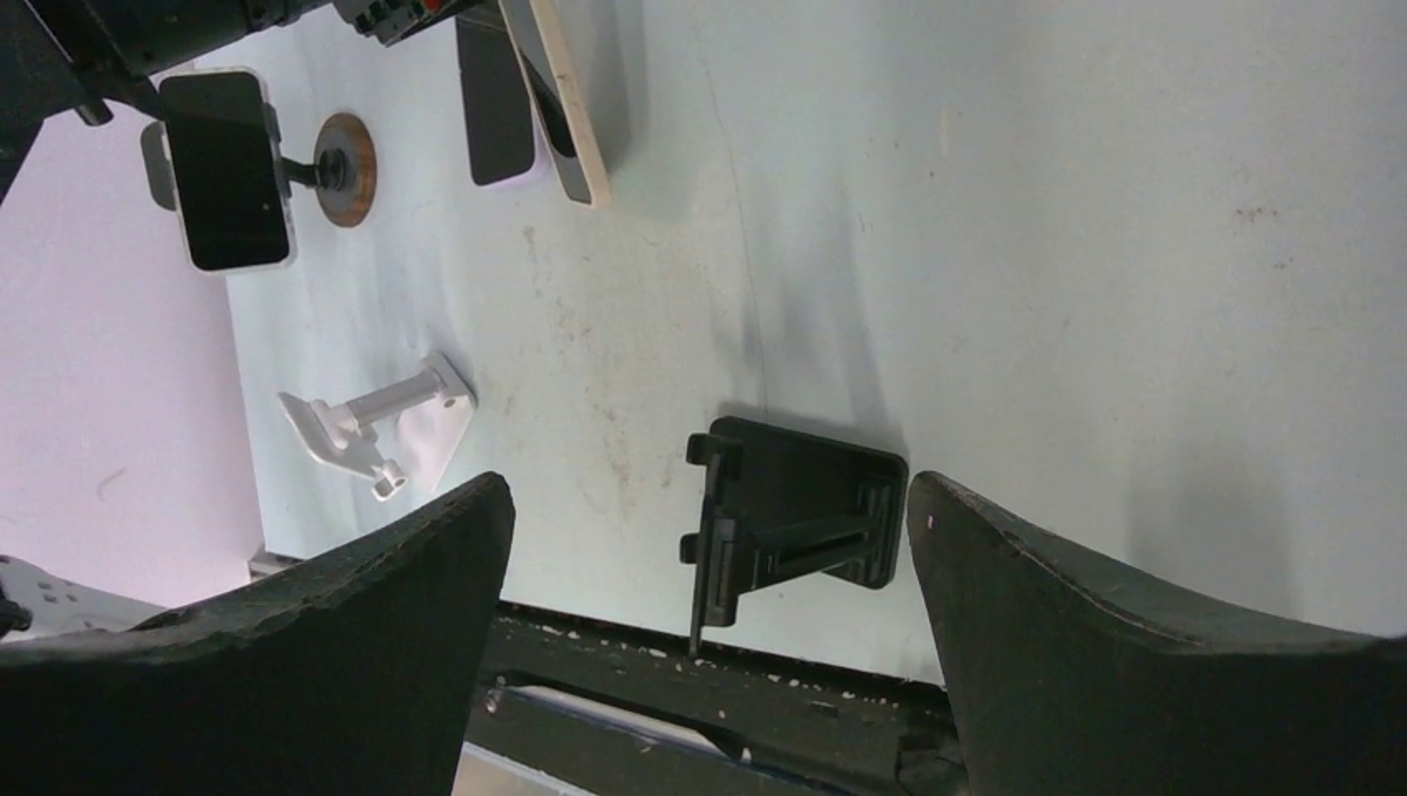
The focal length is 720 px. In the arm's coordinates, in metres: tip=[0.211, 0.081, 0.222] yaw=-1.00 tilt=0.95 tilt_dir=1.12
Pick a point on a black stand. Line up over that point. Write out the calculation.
Black stand: pixel (803, 493)
Spot straight below the gripper: (996, 389)
Offset right in the picture ≈ -0.088 m
Offset up in the picture ≈ -0.056 m
Picture right, in the arm's axes = (cos(yaw), sin(yaw)) = (cos(-1.00), sin(-1.00)) = (0.540, -0.841)
Picture up, in the arm's axes = (-sin(yaw), cos(yaw)) = (0.841, 0.540)
Move = offset right * picture right + offset up * picture up = -0.088 * (0.540, -0.841) + (-0.056) * (0.841, 0.540) = (-0.095, 0.044) m
Target = tip + move = (0.211, 0.081) + (-0.095, 0.044) = (0.116, 0.125) m
Distance to move = sqrt((-0.095)^2 + 0.044^2) = 0.105 m
Lined up before moving (within 0.02 m)? 0.105 >= 0.02, so no
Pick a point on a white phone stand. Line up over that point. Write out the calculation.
White phone stand: pixel (432, 398)
Spot straight below the gripper: (996, 389)
Offset right in the picture ≈ -0.391 m
Offset up in the picture ≈ -0.024 m
Picture right, in the arm's axes = (cos(yaw), sin(yaw)) = (cos(-1.00), sin(-1.00)) = (0.540, -0.841)
Picture up, in the arm's axes = (-sin(yaw), cos(yaw)) = (0.841, 0.540)
Move = offset right * picture right + offset up * picture up = -0.391 * (0.540, -0.841) + (-0.024) * (0.841, 0.540) = (-0.231, 0.316) m
Target = tip + move = (0.211, 0.081) + (-0.231, 0.316) = (-0.020, 0.397) m
Distance to move = sqrt((-0.231)^2 + 0.316^2) = 0.391 m
Lined up before moving (within 0.02 m)? 0.391 >= 0.02, so no
